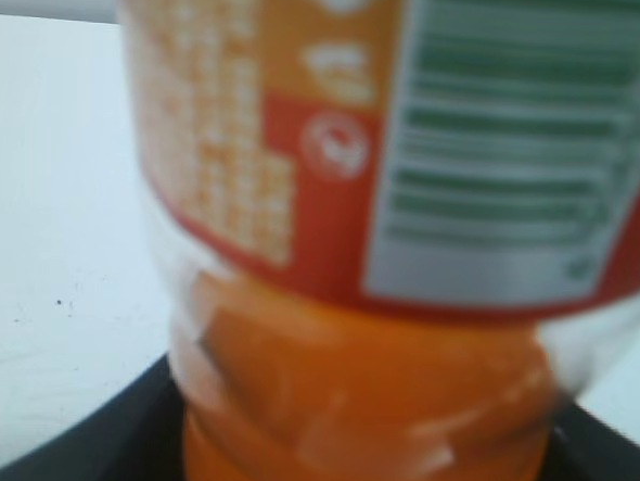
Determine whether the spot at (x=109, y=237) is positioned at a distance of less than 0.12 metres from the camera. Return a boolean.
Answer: false
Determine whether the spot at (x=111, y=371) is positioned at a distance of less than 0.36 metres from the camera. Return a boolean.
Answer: true
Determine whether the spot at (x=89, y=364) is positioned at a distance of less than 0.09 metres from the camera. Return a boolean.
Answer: false
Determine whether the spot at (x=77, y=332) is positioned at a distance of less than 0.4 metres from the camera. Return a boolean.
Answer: true
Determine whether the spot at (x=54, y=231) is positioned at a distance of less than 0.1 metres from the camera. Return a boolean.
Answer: false
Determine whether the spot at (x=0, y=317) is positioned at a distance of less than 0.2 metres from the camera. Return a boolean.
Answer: true
